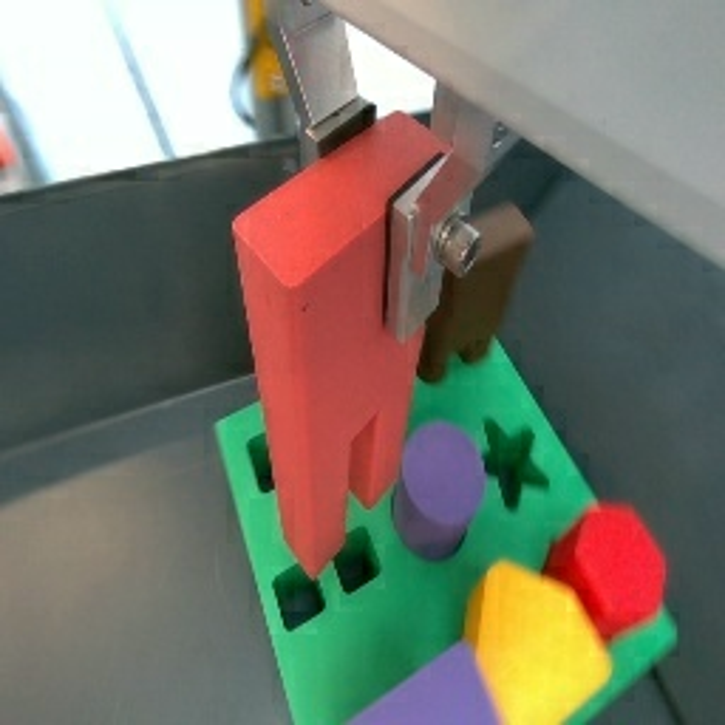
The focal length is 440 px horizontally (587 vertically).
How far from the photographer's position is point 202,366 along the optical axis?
15.01 inches

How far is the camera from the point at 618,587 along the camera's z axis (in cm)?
23.5

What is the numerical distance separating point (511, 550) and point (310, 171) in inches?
9.67

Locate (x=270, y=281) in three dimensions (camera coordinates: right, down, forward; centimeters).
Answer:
(-2.1, -1.5, 10.9)

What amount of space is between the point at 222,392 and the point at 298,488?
0.244 metres

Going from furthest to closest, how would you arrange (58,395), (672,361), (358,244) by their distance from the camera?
(58,395)
(672,361)
(358,244)

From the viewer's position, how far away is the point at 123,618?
0.306 m

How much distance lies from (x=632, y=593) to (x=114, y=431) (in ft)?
1.242

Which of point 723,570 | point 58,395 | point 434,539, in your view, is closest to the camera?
point 434,539

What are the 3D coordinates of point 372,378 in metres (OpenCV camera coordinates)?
(0.007, 0.004, 0.161)

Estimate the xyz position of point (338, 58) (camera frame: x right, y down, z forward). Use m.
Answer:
(-0.004, -0.065, 0.124)

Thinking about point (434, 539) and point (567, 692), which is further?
point (434, 539)

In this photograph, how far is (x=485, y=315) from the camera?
0.318 m

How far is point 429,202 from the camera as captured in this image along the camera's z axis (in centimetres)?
11.5

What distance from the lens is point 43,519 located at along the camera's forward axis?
33.4cm

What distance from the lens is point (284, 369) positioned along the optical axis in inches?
4.98

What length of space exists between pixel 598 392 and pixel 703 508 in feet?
0.297

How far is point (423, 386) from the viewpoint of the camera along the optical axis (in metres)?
0.347

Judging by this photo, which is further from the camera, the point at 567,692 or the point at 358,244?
the point at 567,692

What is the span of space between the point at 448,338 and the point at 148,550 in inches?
9.88

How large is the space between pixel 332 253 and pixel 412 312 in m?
0.037

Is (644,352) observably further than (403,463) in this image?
Yes

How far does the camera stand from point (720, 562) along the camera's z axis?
0.291 m
